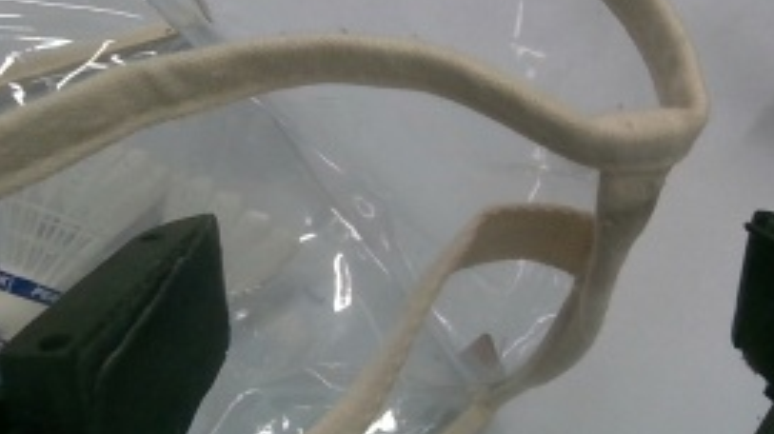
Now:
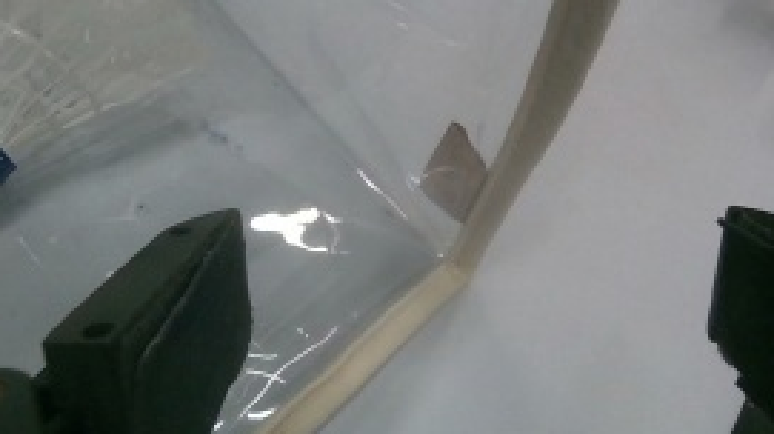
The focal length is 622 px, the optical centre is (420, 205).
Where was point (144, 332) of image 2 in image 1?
on the gripper
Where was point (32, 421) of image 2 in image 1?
on the gripper
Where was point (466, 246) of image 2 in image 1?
[491, 403]
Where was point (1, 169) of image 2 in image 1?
hidden
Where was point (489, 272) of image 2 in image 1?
[510, 406]
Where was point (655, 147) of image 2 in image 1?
[666, 277]
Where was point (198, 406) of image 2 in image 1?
on the gripper
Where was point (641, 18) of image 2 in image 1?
hidden
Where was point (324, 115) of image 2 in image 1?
[391, 273]
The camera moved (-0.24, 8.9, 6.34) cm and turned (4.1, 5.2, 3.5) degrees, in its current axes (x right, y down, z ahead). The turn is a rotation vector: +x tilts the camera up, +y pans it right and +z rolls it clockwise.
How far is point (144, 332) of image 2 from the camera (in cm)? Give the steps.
In image 1: it moves with the camera, so can't triangulate
Depth ≈ 6.6 cm
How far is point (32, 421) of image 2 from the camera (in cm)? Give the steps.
In image 1: it moves with the camera, so can't triangulate
Depth ≈ 5.8 cm
